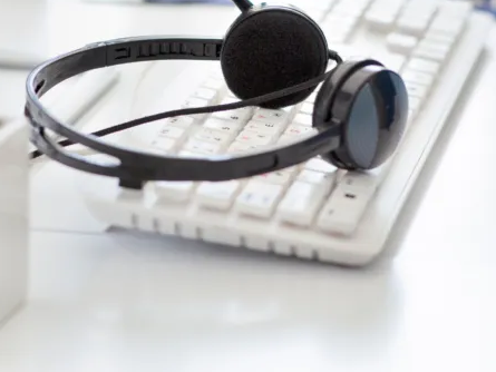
Say the depth of the headset headband at <144, 159>. Give it in millimeters. A rough figure will do.
891 mm
From this vantage point, how far off is the headset at <253, 77> (millimeters)? A rough figure will do.
1049 mm
How far away does the glossy black ear cup at <363, 113> sit from the point where this was shot (millimeters)? A rough figure will do.
961 mm
Let me know the depth of the surface at <330, 233>. Give it in millimeters. A rough figure will do.
946 mm
Seen from the camera, which is farther off, the surface at <37, 133> or the surface at <18, 89>?
the surface at <18, 89>
How far is the headset at <253, 77> located from the glossy black ear cup at <363, 113> (millimeters)? A rough figure will do.
107 mm
I need to know: is the surface at <367, 240> over 1500 mm from the camera? Answer yes or no.
no
